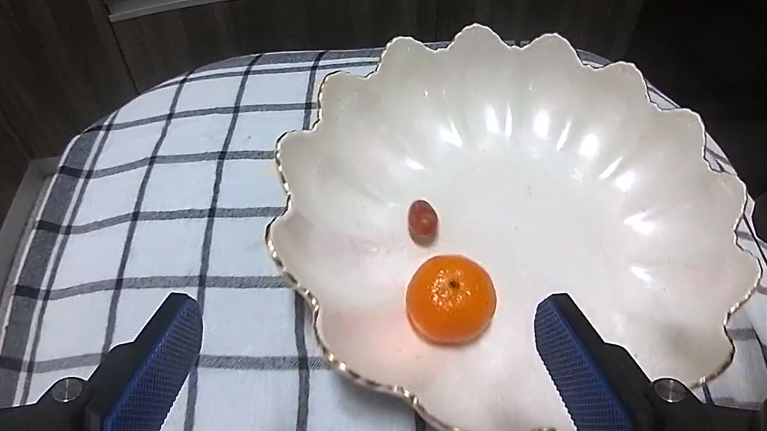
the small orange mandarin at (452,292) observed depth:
21.1 cm
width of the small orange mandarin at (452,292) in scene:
4.6 cm
